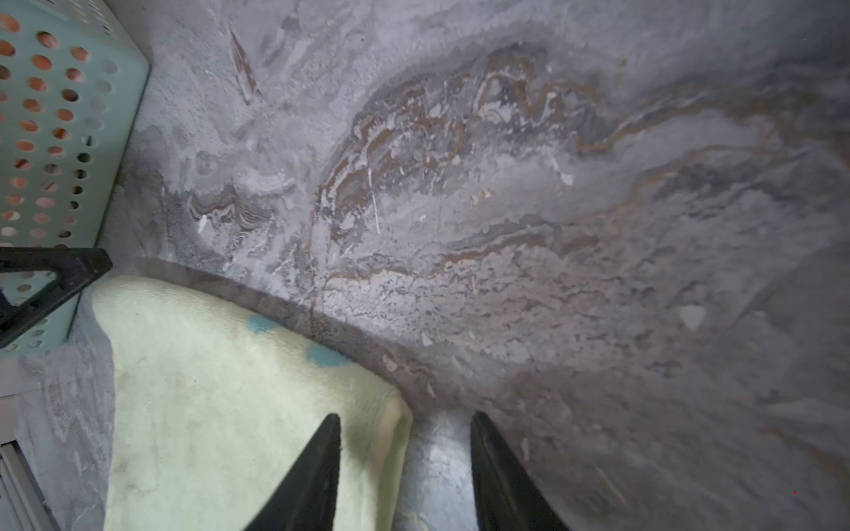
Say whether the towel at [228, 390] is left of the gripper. yep
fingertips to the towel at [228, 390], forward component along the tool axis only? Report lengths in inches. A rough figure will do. roughly 2 in
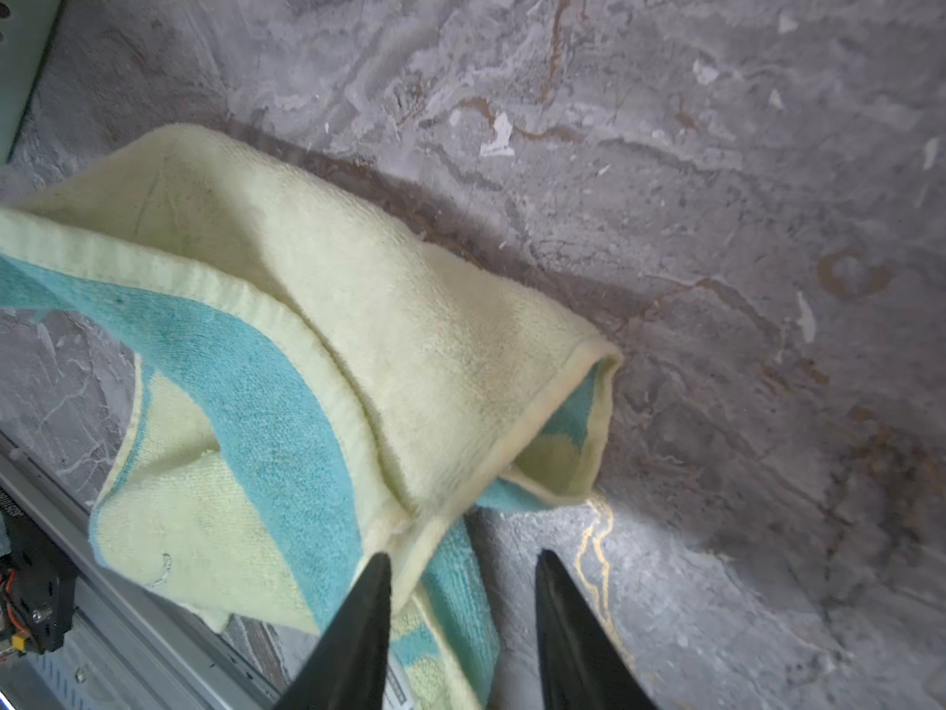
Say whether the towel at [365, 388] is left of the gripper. yep
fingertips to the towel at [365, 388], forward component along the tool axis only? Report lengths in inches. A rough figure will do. roughly 2 in
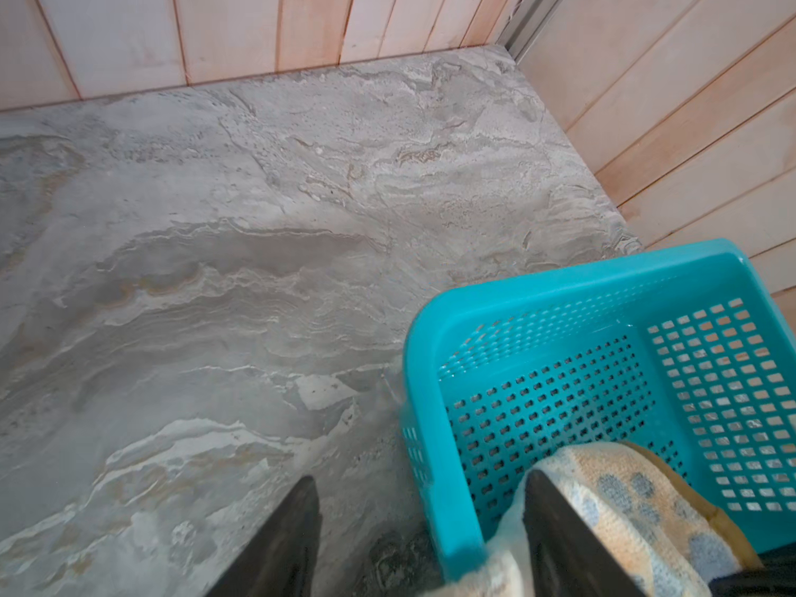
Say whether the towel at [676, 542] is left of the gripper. nope
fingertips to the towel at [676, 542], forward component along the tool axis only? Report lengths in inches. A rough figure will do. roughly 3 in
